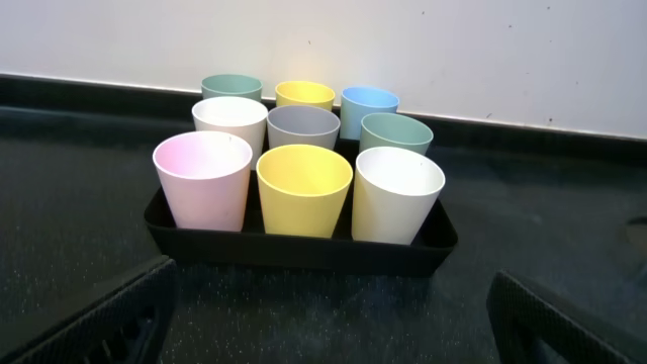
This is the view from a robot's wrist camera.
**Question:** Tell me whether the pink cup needs to go down or up in the image to reach the black tray located at (250, 247).
**Answer:** down

**Question:** Does the pink cup span less than 40 millimeters in width? (yes/no)
**Answer:** no

